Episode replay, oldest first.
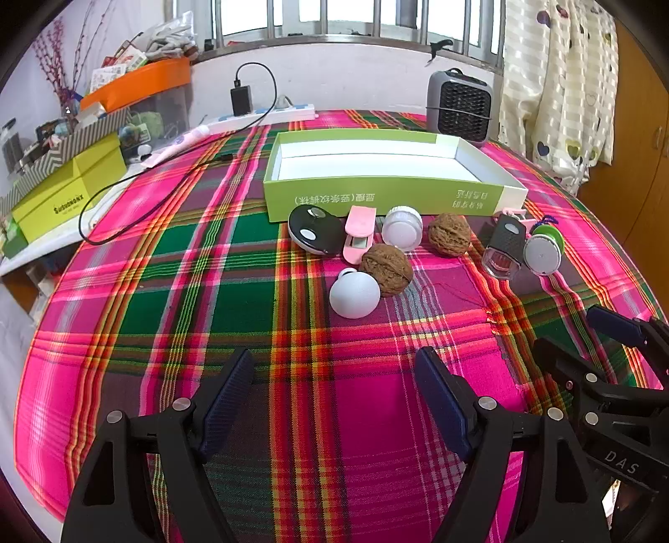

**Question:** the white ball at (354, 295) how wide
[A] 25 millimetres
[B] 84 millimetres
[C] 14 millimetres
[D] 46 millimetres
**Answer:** A

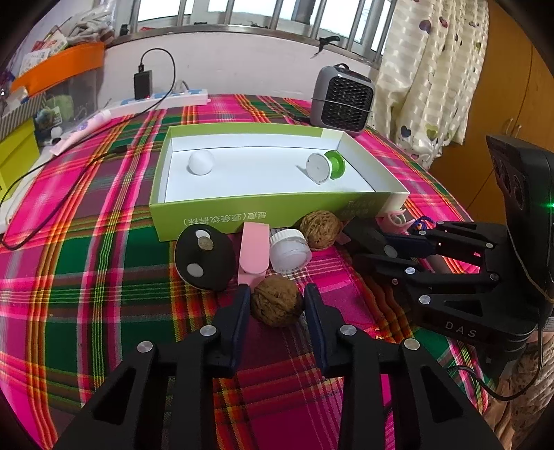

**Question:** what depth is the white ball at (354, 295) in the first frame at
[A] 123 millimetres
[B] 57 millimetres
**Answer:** A

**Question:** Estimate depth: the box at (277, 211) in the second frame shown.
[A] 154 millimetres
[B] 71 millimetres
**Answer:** A

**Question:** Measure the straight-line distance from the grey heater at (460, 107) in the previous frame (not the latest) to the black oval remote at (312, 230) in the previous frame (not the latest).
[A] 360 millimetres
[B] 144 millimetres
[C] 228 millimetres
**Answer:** A

